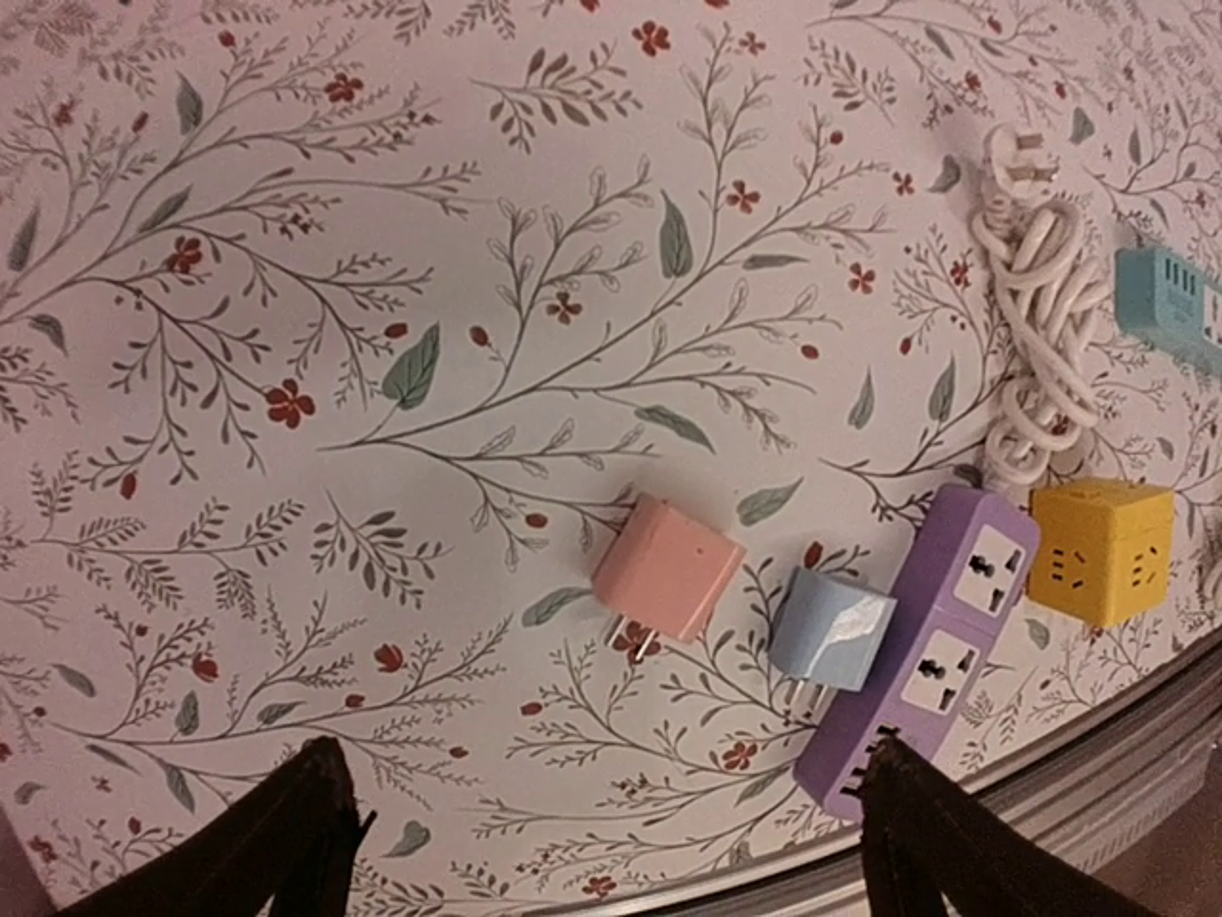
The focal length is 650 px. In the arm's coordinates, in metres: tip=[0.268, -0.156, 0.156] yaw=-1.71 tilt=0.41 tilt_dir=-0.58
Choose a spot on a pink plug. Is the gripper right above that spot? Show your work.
Pink plug: pixel (669, 568)
Going straight down, the gripper lands at: (532, 561)
Error right in the image ≈ 0.045 m
Error up in the image ≈ 0.002 m
Image right, in the arm's axes = (cos(yaw), sin(yaw)) = (cos(-1.71), sin(-1.71)) = (-0.139, -0.990)
Image up, in the arm's axes = (-sin(yaw), cos(yaw)) = (0.990, -0.139)
Move = error right * image right + error up * image up = 0.045 * (-0.139, -0.990) + 0.002 * (0.990, -0.139) = (-0.004, -0.045) m
Goal = tip + move = (0.268, -0.156) + (-0.004, -0.045) = (0.264, -0.201) m
Distance to move = sqrt((-0.004)^2 + (-0.045)^2) = 0.045 m
Lined up (within 0.02 m)? 0.045 >= 0.02, so no
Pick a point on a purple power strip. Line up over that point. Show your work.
Purple power strip: pixel (961, 577)
Going straight down, the gripper lands at: (532, 561)
Error right in the image ≈ 0.175 m
Error up in the image ≈ -0.011 m
Image right, in the arm's axes = (cos(yaw), sin(yaw)) = (cos(-1.71), sin(-1.71)) = (-0.139, -0.990)
Image up, in the arm's axes = (-sin(yaw), cos(yaw)) = (0.990, -0.139)
Move = error right * image right + error up * image up = 0.175 * (-0.139, -0.990) + (-0.011) * (0.990, -0.139) = (-0.035, -0.172) m
Goal = tip + move = (0.268, -0.156) + (-0.035, -0.172) = (0.233, -0.328) m
Distance to move = sqrt((-0.035)^2 + (-0.172)^2) = 0.176 m
Lined up already (within 0.02 m)? 0.176 >= 0.02, so no
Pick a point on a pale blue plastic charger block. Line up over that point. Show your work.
Pale blue plastic charger block: pixel (833, 621)
Going straight down, the gripper lands at: (532, 561)
Error right in the image ≈ 0.113 m
Error up in the image ≈ -0.023 m
Image right, in the arm's axes = (cos(yaw), sin(yaw)) = (cos(-1.71), sin(-1.71)) = (-0.139, -0.990)
Image up, in the arm's axes = (-sin(yaw), cos(yaw)) = (0.990, -0.139)
Move = error right * image right + error up * image up = 0.113 * (-0.139, -0.990) + (-0.023) * (0.990, -0.139) = (-0.038, -0.109) m
Goal = tip + move = (0.268, -0.156) + (-0.038, -0.109) = (0.230, -0.265) m
Distance to move = sqrt((-0.038)^2 + (-0.109)^2) = 0.115 m
Lined up already (within 0.02 m)? 0.115 >= 0.02, so no
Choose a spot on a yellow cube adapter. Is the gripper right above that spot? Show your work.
Yellow cube adapter: pixel (1100, 568)
Going straight down, the gripper lands at: (532, 561)
Error right in the image ≈ 0.249 m
Error up in the image ≈ -0.011 m
Image right, in the arm's axes = (cos(yaw), sin(yaw)) = (cos(-1.71), sin(-1.71)) = (-0.139, -0.990)
Image up, in the arm's axes = (-sin(yaw), cos(yaw)) = (0.990, -0.139)
Move = error right * image right + error up * image up = 0.249 * (-0.139, -0.990) + (-0.011) * (0.990, -0.139) = (-0.046, -0.245) m
Goal = tip + move = (0.268, -0.156) + (-0.046, -0.245) = (0.222, -0.401) m
Distance to move = sqrt((-0.046)^2 + (-0.245)^2) = 0.249 m
Lined up (within 0.02 m)? 0.249 >= 0.02, so no
